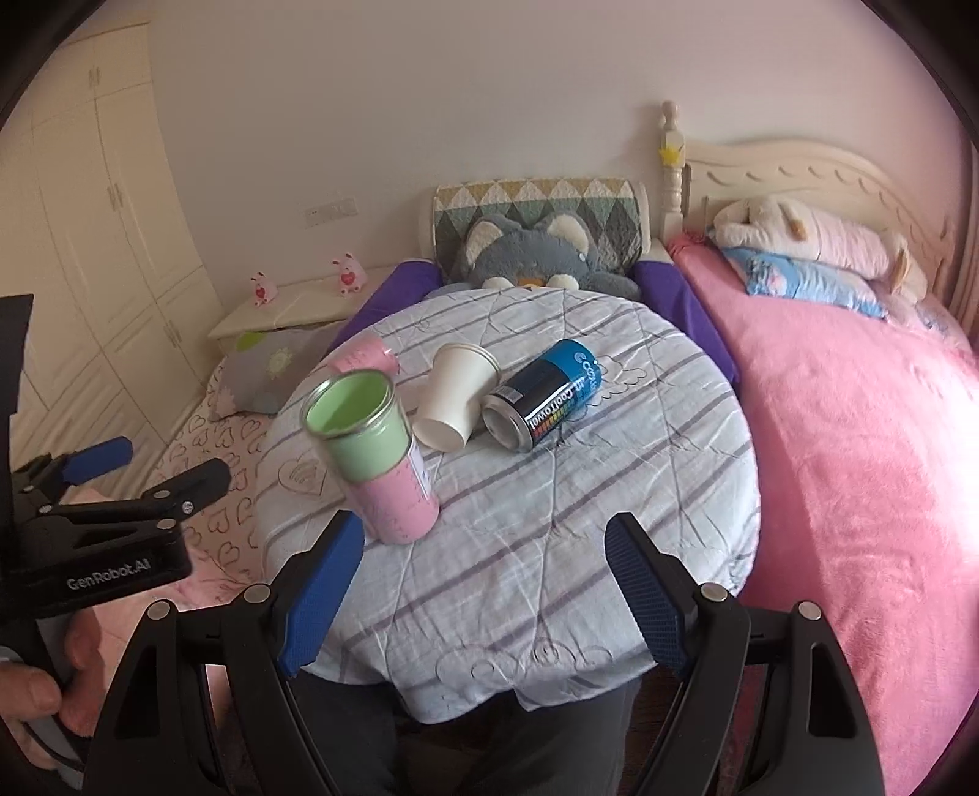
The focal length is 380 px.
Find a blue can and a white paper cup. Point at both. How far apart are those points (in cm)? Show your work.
Blue can: at (545, 392), depth ≈ 32.3 cm
White paper cup: at (456, 395), depth ≈ 34.1 cm
Difference in the image plane ≈ 7.8 cm
Depth difference = 34.1 − 32.3 = 1.8 cm
Straight-line distance = √(difference in the image plane² + depth difference²) = √(7.8² + 1.8²) = 8.0 cm
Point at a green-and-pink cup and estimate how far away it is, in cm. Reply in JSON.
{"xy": [380, 454], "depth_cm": 22.9}
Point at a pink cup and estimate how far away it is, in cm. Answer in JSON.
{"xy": [363, 357], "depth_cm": 41.4}
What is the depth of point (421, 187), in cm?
119.3
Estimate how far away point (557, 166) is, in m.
1.056
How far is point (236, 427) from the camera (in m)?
1.126
